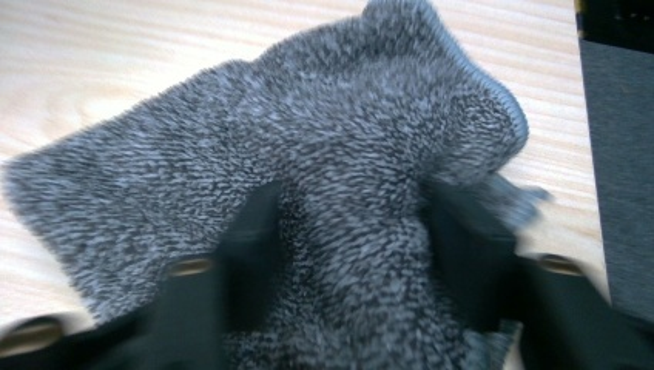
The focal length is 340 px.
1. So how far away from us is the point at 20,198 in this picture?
I'd say 8.7 cm.
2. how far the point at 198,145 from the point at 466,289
It comes to 8.1 cm.
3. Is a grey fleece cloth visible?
Yes
